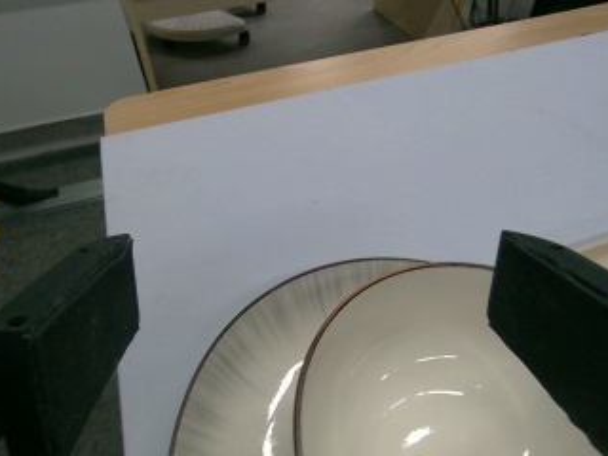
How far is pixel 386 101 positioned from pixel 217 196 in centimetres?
17.7

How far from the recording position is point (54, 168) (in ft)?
3.708

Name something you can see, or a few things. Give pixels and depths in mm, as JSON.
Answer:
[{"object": "bowl", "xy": [437, 379], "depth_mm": 182}, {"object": "plate", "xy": [247, 399], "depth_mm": 176}]

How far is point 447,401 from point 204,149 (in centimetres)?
23.2

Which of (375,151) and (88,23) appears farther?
(88,23)

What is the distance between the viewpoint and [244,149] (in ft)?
1.021

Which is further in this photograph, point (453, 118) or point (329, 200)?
point (453, 118)

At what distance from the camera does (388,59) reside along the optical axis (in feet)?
1.470

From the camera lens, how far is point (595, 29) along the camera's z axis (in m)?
0.492

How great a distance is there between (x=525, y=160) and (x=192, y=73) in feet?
4.768

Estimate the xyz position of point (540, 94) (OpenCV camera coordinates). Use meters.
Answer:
(0.203, -0.116, 0.372)

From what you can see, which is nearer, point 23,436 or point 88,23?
point 23,436

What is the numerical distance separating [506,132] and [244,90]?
0.778 feet

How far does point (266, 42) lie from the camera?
170.8 cm

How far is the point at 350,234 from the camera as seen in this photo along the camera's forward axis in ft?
0.840

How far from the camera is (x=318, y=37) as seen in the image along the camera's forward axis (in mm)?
1749

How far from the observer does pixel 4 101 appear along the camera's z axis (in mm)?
1103

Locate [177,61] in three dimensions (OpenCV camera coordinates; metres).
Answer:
(-0.502, -0.660, 1.587)
